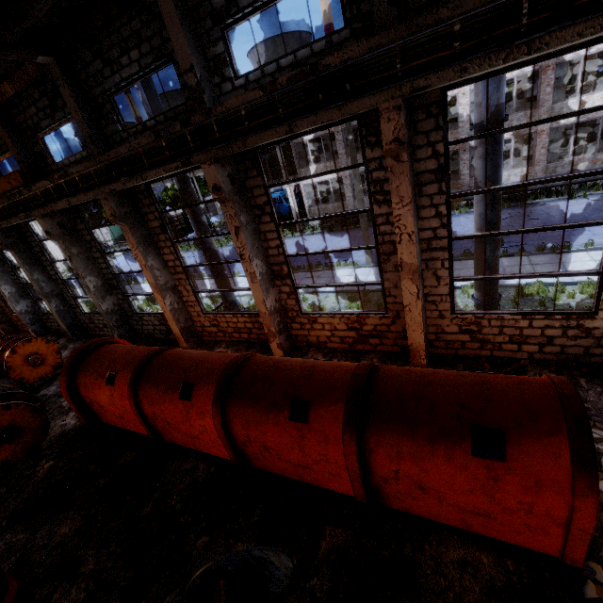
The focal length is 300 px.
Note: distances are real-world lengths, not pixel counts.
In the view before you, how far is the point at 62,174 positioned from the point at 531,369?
593 inches

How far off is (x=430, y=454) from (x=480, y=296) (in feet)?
18.1

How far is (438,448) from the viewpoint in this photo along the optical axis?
4.47 m

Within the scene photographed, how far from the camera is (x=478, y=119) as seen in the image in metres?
6.63

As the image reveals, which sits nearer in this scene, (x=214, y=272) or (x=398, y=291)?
(x=398, y=291)

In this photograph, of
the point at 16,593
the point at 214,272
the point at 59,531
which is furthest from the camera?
the point at 214,272

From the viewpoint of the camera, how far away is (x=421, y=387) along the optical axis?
5.00 metres

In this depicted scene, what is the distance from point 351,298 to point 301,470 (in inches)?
343

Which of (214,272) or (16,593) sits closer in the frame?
(16,593)

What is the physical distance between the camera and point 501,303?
10898 millimetres

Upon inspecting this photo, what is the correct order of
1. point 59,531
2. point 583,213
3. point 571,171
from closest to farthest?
1. point 59,531
2. point 583,213
3. point 571,171

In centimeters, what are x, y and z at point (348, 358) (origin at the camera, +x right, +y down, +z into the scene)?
(148, 181, 959)

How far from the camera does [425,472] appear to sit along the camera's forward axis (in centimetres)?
461

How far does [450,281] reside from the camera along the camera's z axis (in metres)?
7.56

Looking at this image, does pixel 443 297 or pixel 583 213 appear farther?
pixel 583 213

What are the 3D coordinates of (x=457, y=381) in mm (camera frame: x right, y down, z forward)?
(2558, 1306, 4945)

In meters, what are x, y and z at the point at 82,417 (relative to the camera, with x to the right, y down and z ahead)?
(-7.02, 3.73, 9.66)

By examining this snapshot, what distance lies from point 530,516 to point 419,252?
5.21 m

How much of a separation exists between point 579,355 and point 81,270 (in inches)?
680

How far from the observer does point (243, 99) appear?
21.2 ft

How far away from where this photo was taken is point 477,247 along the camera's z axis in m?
7.90

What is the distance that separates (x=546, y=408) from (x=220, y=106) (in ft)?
26.9

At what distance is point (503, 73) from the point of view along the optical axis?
5387 millimetres
